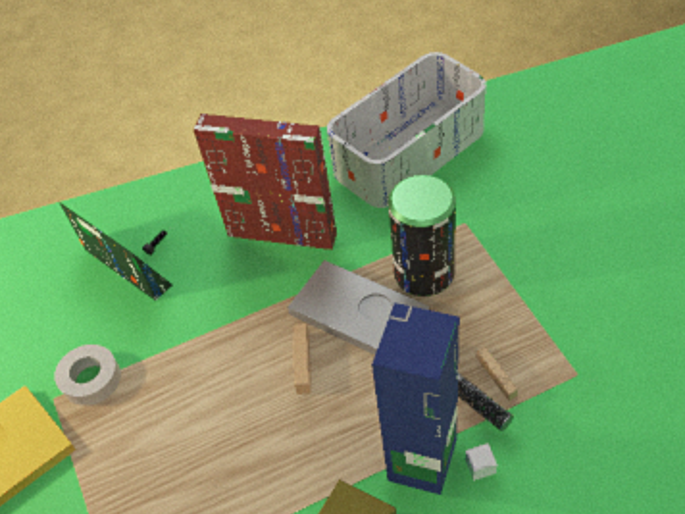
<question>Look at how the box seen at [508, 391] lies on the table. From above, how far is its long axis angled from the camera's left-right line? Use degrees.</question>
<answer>62</answer>
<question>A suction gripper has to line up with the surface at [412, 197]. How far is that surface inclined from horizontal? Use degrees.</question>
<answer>0</answer>
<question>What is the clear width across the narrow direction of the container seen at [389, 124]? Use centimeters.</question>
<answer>8.5</answer>
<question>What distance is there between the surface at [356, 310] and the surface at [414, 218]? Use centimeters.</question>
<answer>12.9</answer>
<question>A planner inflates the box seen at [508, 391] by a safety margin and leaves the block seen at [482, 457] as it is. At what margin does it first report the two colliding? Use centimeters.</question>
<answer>5.9</answer>
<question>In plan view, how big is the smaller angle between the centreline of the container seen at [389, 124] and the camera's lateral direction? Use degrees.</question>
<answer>42</answer>
